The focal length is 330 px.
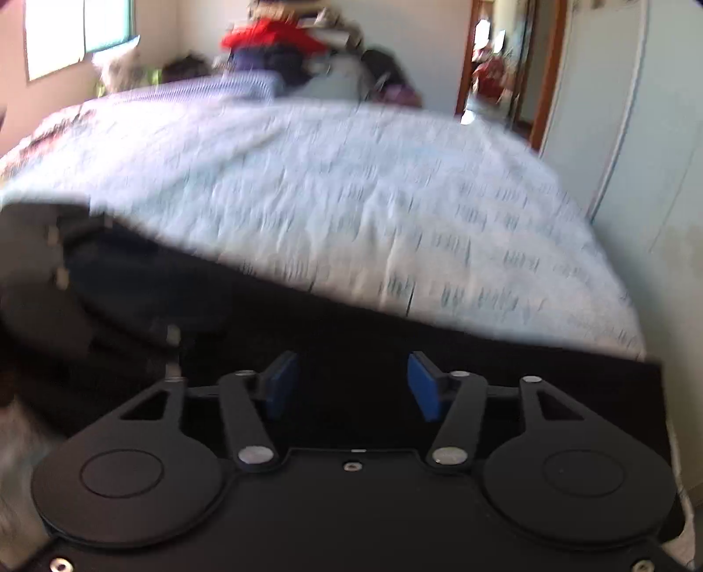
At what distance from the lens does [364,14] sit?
1.832 meters

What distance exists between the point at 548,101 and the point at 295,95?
1462 mm

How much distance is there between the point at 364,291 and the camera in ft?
0.701

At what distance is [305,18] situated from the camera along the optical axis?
1616 mm

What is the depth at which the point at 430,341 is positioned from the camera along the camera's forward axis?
0.175 metres

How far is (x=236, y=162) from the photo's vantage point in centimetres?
38.4

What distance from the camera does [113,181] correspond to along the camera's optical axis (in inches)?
14.19

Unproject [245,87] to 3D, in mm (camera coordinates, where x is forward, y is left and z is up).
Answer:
(1046, 414, 759)

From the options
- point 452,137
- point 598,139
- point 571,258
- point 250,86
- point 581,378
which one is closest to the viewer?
point 581,378

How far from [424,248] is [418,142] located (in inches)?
11.27

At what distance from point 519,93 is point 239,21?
10.364 feet

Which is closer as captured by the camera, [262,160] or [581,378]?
[581,378]

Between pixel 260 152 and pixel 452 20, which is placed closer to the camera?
pixel 260 152

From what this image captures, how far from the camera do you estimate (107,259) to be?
7.66 inches

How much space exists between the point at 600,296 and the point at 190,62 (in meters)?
3.315

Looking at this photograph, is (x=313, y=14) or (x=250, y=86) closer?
(x=250, y=86)

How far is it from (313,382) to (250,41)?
7.154 ft

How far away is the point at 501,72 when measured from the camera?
10.767 feet

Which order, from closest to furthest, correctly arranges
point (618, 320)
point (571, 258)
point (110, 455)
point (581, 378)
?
1. point (110, 455)
2. point (581, 378)
3. point (618, 320)
4. point (571, 258)

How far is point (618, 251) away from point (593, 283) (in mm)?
532

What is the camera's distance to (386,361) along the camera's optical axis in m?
0.165

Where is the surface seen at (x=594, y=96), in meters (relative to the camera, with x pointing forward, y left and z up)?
(0.706, -0.774, 0.606)

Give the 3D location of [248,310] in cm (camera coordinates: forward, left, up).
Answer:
(17.8, 5.9, -1.4)
